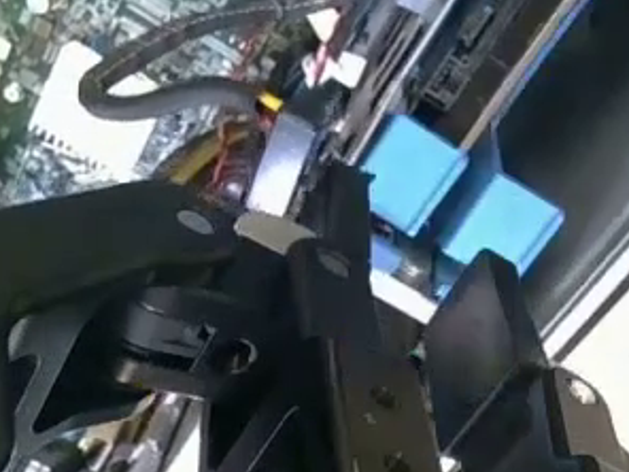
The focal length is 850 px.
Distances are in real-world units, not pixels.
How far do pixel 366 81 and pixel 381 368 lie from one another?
17.3 cm

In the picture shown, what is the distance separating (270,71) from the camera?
1.090 feet

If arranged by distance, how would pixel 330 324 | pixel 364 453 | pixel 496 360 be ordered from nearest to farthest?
pixel 364 453 < pixel 330 324 < pixel 496 360

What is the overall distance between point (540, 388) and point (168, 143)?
0.266m

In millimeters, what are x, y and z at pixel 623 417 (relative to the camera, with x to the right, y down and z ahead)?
(161, 94, 422)

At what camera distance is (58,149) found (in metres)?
0.371

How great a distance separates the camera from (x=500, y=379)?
12.8cm

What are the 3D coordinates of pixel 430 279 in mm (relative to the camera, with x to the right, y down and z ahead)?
(32, 12, 230)

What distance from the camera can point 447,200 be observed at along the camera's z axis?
0.229 meters

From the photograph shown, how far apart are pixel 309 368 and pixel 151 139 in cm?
27.8

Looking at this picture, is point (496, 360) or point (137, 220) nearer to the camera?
point (137, 220)

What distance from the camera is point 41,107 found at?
36.2cm

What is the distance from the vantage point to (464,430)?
132 millimetres

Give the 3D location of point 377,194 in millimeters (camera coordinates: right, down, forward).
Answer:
(16, -10, 215)

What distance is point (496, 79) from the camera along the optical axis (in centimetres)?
20.3

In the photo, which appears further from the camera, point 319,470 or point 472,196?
point 472,196

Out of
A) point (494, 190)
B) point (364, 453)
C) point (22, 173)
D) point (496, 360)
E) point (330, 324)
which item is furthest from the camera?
point (22, 173)

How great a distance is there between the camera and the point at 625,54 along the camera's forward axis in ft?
0.888

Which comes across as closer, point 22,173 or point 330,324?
point 330,324

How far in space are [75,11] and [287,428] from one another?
291mm

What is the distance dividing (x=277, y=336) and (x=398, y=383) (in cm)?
2.0

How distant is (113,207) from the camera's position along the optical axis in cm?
10.7
